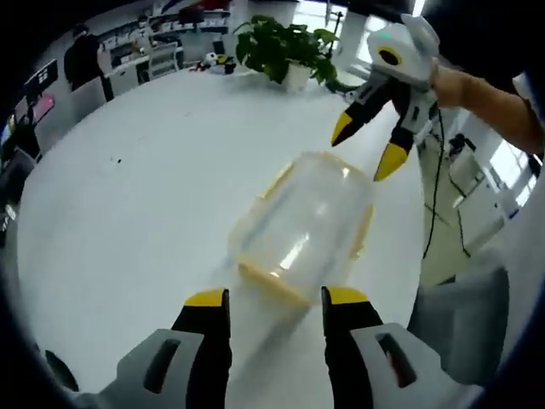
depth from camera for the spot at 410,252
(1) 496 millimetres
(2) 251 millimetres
(2) 251 millimetres
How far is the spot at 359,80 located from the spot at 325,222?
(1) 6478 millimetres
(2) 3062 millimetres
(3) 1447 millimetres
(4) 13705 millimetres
(3) 1447 millimetres
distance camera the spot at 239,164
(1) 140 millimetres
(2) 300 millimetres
(2) 300 millimetres
